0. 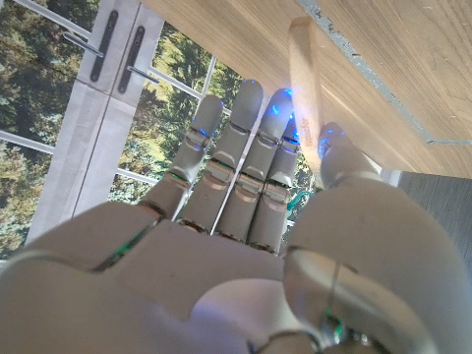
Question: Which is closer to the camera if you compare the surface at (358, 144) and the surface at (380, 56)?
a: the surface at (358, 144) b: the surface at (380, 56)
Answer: b

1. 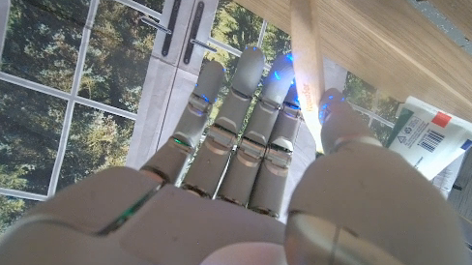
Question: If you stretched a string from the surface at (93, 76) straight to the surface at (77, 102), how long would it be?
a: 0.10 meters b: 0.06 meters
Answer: b

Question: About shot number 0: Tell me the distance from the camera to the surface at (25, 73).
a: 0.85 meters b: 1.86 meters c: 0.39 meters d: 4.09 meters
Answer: c

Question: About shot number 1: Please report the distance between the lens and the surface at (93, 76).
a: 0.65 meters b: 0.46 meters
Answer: b

